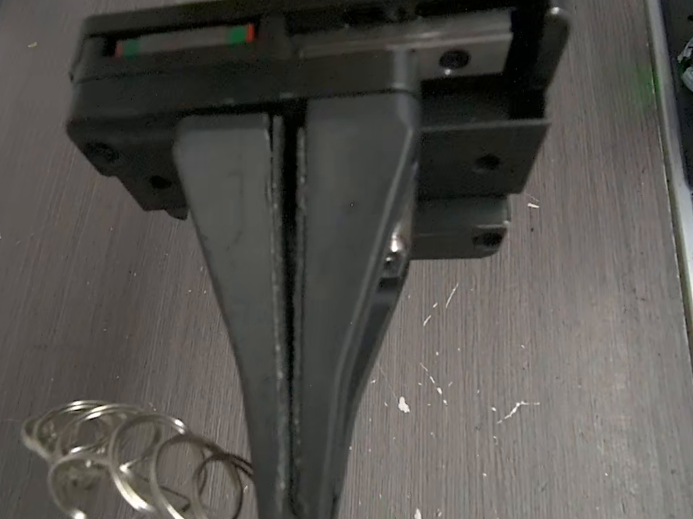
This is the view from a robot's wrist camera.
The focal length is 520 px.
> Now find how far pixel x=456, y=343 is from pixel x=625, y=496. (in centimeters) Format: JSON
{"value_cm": 14}
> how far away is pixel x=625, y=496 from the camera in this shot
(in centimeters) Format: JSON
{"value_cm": 36}
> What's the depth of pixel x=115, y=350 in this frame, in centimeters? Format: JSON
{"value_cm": 43}
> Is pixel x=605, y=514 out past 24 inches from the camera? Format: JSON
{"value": false}
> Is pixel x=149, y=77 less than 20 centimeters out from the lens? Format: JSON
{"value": true}
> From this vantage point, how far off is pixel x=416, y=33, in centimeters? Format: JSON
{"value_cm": 11}
